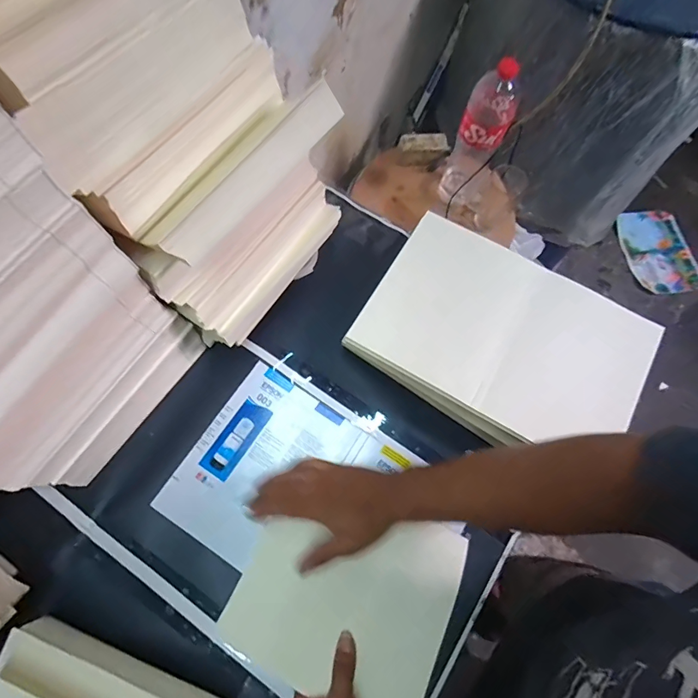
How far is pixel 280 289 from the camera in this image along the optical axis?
54.6 cm

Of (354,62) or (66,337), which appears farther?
(354,62)

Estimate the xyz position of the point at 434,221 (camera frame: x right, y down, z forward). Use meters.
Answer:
(0.115, -0.172, 0.561)

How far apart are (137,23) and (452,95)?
0.953m

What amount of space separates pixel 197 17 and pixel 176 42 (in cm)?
2.6

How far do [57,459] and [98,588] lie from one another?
16.2 centimetres

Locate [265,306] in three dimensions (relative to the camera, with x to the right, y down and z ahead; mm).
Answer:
(-108, -54, 536)

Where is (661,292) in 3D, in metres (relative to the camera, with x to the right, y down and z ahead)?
(1.151, -0.208, 1.531)

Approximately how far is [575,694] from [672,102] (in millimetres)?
934

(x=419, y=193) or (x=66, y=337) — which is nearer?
(x=66, y=337)

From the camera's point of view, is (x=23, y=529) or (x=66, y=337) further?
(x=23, y=529)

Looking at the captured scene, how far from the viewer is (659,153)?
0.844 m

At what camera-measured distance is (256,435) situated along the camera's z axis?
1.739ft

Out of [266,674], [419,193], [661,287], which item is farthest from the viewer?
[661,287]

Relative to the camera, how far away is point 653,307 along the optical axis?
152.7cm

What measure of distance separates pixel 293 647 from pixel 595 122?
3.421 feet

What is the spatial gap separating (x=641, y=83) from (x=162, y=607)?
1.100 metres

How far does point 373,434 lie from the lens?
1.759 feet

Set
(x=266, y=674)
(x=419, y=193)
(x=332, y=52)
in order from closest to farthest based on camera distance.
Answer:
(x=266, y=674)
(x=332, y=52)
(x=419, y=193)

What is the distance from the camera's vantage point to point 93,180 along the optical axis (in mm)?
343

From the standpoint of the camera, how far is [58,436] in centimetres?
41.7

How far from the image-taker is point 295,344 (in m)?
0.572

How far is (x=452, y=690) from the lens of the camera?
24.96 inches
